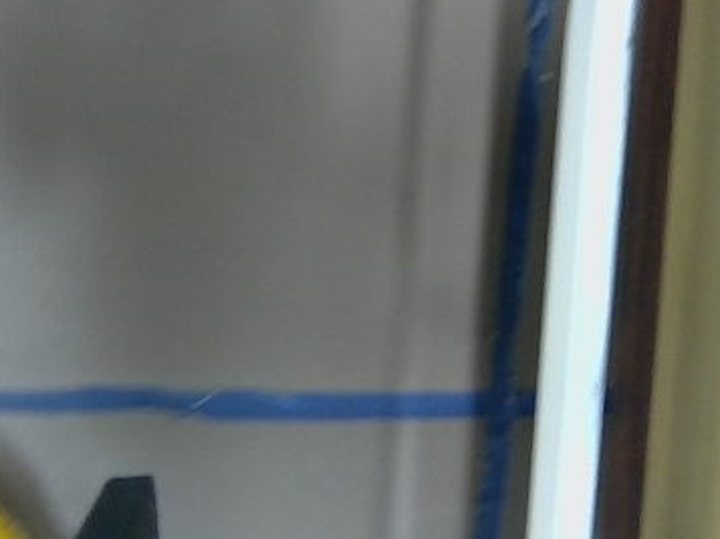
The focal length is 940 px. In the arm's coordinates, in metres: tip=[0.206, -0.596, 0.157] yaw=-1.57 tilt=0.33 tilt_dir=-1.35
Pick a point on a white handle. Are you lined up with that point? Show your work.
White handle: at (589, 273)
Where the gripper would land: (252, 311)
Error right in the image ≈ 0.038 m
Error up in the image ≈ 0.033 m
Image right, in the arm's axes = (cos(yaw), sin(yaw)) = (cos(-1.57), sin(-1.57)) = (0.001, -1.000)
Image up, in the arm's axes = (-sin(yaw), cos(yaw)) = (1.000, 0.001)
Move = error right * image right + error up * image up = 0.038 * (0.001, -1.000) + 0.033 * (1.000, 0.001) = (0.033, -0.038) m
Target = tip + move = (0.206, -0.596) + (0.033, -0.038) = (0.239, -0.634) m
Length of the move = sqrt(0.033^2 + (-0.038)^2) = 0.050 m
Lined up (within 0.02 m)? 0.050 >= 0.02, so no
